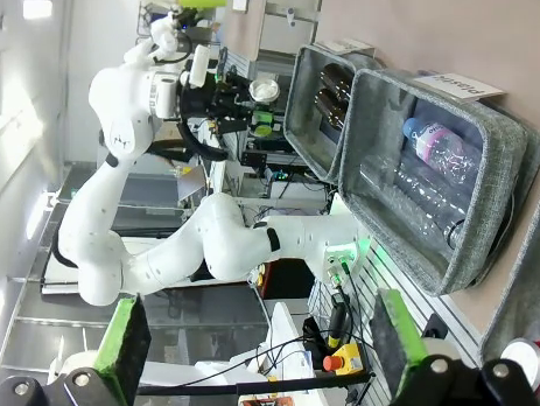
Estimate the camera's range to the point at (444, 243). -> 0.54 metres
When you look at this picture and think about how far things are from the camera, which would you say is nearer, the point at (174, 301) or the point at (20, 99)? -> the point at (20, 99)
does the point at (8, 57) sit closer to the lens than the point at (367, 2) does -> no
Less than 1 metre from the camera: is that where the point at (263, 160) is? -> no
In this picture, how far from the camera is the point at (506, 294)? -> 0.36 metres
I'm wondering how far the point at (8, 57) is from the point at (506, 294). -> 3.94 metres
